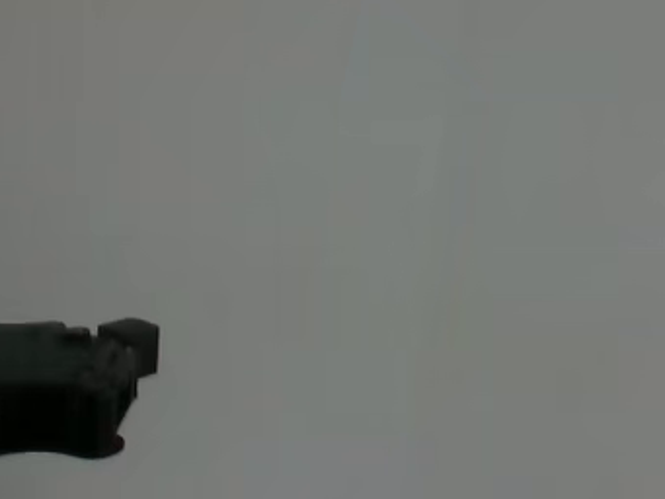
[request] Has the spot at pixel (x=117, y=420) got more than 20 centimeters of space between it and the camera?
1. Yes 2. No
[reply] 1.
